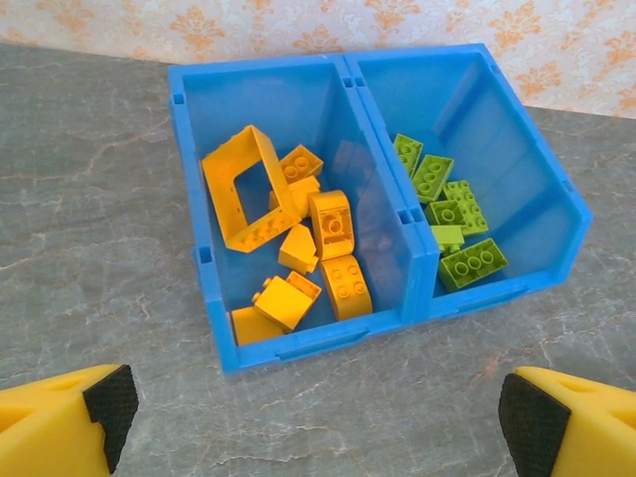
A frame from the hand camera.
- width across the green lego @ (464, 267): 32 mm
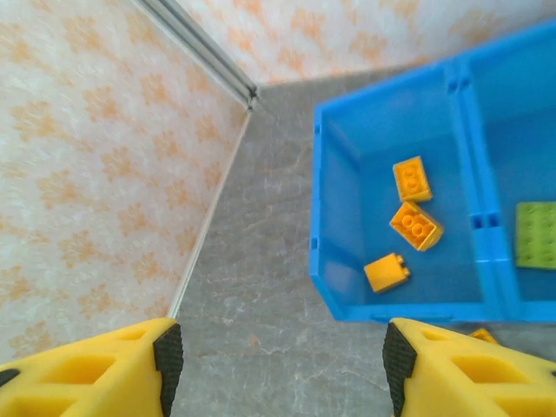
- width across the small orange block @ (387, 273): 40 mm
